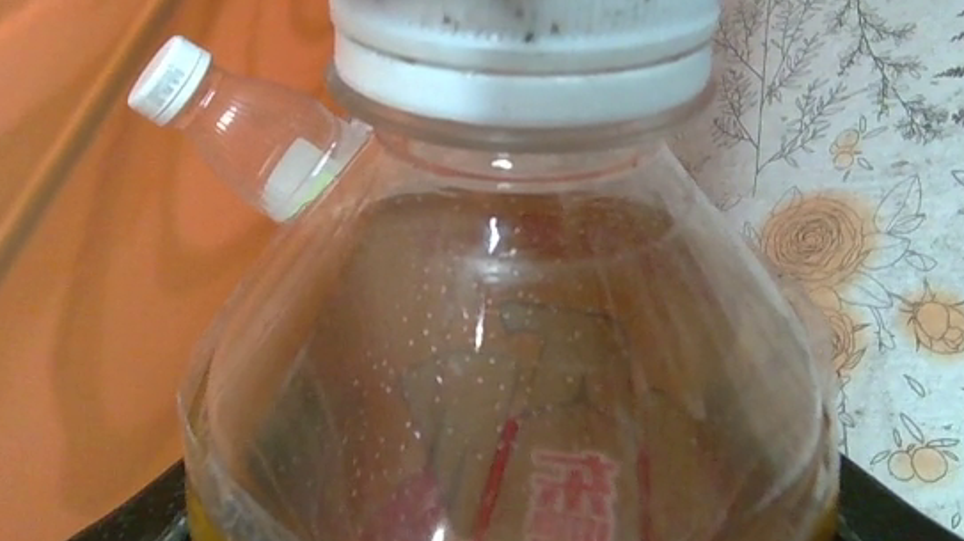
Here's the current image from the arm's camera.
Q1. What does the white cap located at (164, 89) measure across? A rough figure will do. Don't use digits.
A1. Twenty-two millimetres

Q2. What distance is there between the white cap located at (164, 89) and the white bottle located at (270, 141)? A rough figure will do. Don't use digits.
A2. Fifty-one millimetres

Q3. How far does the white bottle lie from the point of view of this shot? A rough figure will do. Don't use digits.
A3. Three hundred twenty-seven millimetres

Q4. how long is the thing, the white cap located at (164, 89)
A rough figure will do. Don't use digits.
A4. Thirty-eight millimetres

